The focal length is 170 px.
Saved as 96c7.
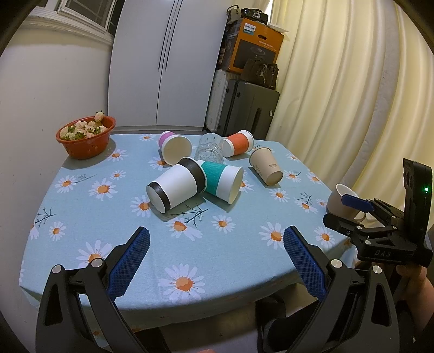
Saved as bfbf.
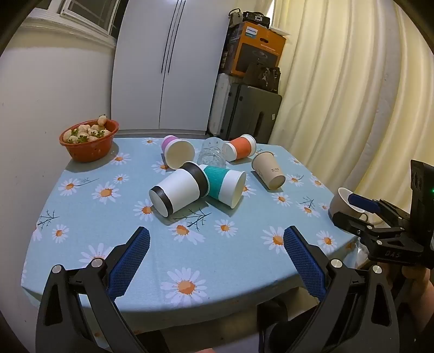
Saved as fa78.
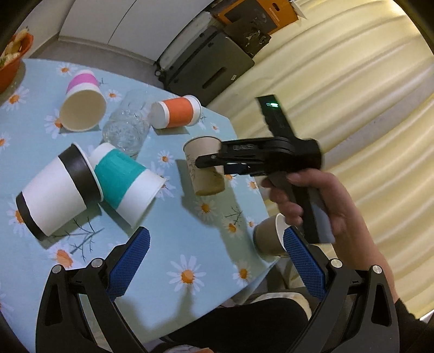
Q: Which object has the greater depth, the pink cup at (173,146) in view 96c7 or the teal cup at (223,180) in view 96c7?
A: The pink cup.
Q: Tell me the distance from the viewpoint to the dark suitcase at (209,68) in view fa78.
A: About 93 centimeters.
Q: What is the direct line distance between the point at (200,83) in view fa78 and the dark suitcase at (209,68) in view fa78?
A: About 14 centimeters.
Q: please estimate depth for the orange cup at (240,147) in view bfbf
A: About 47 centimeters.
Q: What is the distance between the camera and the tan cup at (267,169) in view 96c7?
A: About 40 centimeters.
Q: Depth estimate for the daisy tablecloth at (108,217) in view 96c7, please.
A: About 24 centimeters.
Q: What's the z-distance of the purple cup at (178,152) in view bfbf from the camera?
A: About 38 centimeters.
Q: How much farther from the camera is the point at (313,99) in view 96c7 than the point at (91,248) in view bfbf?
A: 76 centimeters.
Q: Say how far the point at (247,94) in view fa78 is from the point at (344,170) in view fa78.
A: About 82 centimeters.
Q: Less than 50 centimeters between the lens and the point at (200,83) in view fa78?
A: No.
